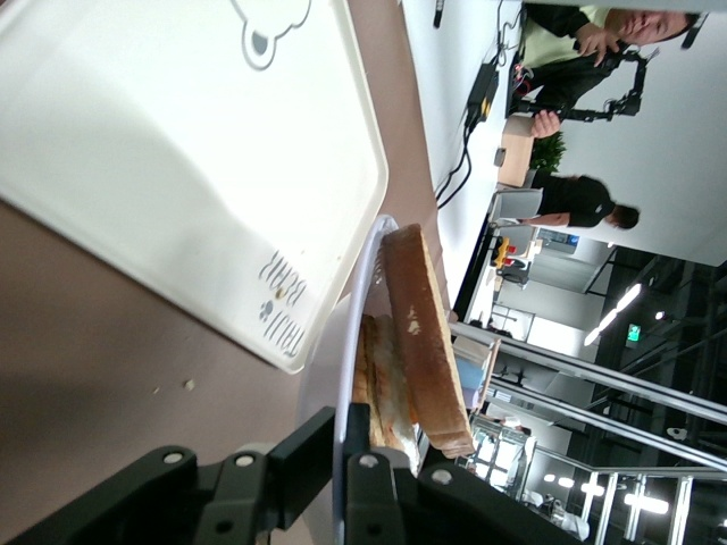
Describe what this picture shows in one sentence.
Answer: A sideways wrist-camera view of a black gripper at a plate of bread slices beside a white tray on a brown surface, with people and an indoor workspace in the background.
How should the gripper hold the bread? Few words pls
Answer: Gently, without squashing it.
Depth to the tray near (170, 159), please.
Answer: 25.0 centimeters.
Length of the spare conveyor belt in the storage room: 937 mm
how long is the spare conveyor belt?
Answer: 937 mm
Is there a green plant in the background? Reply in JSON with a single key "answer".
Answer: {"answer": "yes"}
